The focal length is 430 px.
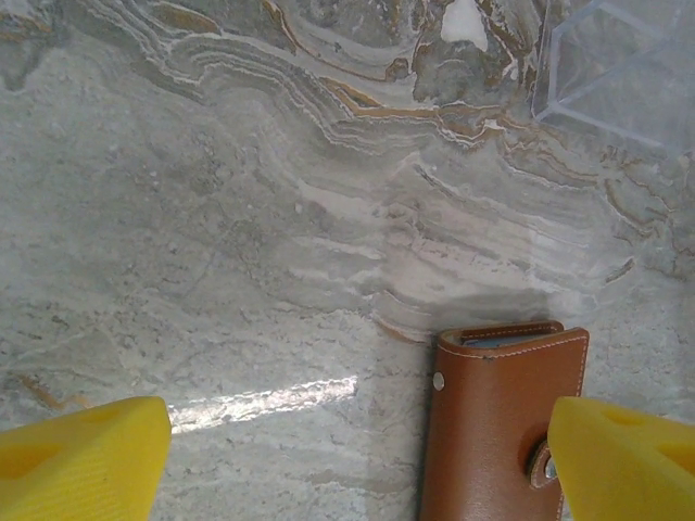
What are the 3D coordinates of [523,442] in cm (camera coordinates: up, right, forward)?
(-7.0, 6.7, 16.4)

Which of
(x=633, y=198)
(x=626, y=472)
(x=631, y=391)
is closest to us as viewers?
(x=626, y=472)

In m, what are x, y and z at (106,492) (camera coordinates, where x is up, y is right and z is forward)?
(-0.040, -0.042, 0.072)

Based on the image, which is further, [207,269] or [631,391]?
[631,391]

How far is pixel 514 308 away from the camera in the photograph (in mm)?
183

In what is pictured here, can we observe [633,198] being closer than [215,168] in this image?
No

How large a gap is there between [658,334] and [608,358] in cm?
4.8

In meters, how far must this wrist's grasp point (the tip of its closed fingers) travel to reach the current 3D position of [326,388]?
0.054

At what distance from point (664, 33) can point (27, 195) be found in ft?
0.868

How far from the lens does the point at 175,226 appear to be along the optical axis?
11.5 centimetres

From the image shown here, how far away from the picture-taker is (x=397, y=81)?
140mm

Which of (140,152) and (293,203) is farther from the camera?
(293,203)

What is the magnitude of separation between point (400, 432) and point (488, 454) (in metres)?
0.033

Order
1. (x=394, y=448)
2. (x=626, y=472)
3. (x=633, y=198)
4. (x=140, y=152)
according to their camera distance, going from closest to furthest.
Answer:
(x=626, y=472) → (x=140, y=152) → (x=394, y=448) → (x=633, y=198)

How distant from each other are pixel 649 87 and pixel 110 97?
22.8 cm

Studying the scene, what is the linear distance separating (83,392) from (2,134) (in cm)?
6.5

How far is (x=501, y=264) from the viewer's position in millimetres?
175

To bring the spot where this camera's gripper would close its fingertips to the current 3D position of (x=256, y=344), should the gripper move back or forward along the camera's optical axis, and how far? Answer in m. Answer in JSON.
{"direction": "forward", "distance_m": 0.038}

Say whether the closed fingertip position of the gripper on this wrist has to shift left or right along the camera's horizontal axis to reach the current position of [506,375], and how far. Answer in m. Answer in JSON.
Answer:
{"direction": "right", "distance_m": 0.054}

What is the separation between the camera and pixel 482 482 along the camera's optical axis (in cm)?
15.8

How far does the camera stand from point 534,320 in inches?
7.52

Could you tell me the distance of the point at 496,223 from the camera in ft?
0.560

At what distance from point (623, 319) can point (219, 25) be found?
9.15 inches

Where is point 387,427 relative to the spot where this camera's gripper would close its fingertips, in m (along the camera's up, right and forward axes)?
(-0.028, 0.012, 0.067)

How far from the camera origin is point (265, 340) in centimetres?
13.2

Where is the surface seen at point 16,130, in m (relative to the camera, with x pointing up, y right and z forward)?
(0.030, -0.077, 0.096)

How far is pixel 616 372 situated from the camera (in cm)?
23.0
